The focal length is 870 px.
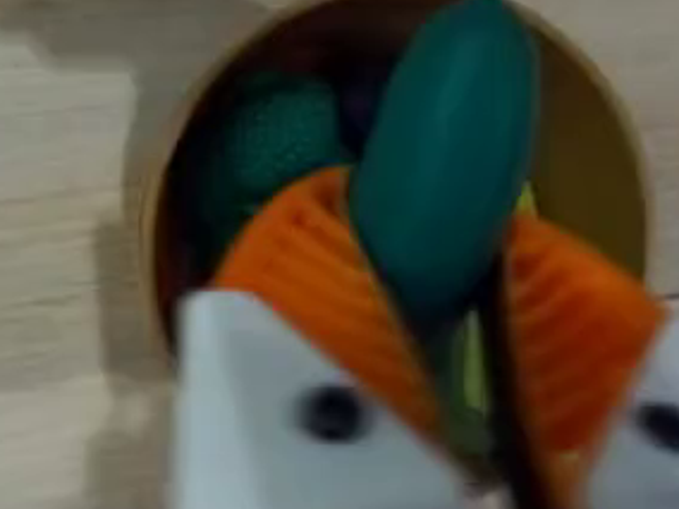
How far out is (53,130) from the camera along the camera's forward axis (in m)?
0.301

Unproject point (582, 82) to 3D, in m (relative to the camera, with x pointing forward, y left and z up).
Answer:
(0.288, -0.074, 0.054)

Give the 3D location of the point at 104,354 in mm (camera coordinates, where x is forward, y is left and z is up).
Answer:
(304, 84, -36)

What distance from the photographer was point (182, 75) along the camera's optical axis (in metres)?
0.315

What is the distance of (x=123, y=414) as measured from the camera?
0.305m

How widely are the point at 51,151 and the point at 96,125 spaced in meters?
0.019

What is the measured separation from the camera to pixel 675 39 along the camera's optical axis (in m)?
0.379

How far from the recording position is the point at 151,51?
0.312 m

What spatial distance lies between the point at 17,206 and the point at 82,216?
0.023 metres

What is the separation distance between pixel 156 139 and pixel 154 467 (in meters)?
0.119

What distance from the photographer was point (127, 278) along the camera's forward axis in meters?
0.308

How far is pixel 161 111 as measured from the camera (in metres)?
0.313

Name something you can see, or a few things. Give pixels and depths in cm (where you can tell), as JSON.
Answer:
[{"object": "vegetable", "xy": [448, 154]}, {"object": "bucket", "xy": [603, 132], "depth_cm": 28.9}]

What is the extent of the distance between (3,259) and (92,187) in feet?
0.133

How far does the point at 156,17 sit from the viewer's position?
31.3 cm
